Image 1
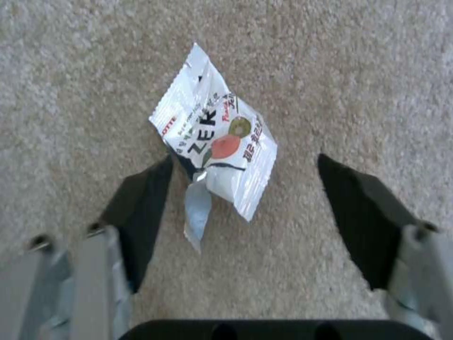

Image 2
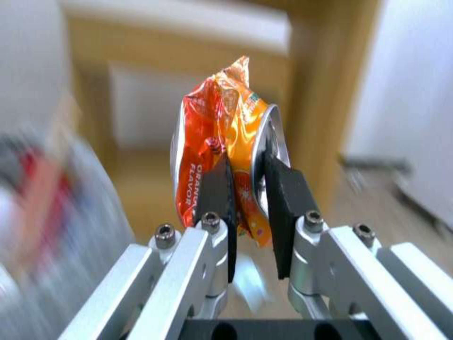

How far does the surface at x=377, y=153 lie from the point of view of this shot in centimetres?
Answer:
135.4 cm
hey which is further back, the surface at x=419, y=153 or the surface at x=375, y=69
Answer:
the surface at x=419, y=153
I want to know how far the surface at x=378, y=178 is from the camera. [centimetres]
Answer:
140.6 cm
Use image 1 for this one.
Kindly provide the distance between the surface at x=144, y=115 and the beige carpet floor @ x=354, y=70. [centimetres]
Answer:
13.7 cm
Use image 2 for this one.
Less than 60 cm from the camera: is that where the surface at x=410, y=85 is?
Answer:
nope
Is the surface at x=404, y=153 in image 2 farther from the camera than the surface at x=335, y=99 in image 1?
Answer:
yep
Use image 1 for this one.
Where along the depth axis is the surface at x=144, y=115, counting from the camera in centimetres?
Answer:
14.1 cm
